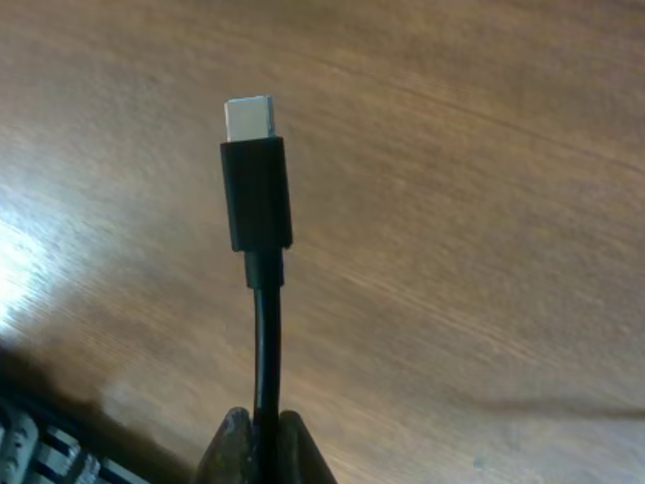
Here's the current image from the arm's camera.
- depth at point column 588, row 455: 257 mm
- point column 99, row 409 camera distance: 306 mm
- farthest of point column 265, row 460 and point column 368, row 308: point column 368, row 308
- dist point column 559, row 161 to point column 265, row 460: 231 mm
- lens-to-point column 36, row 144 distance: 314 mm
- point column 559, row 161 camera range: 260 mm
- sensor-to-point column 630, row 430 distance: 254 mm
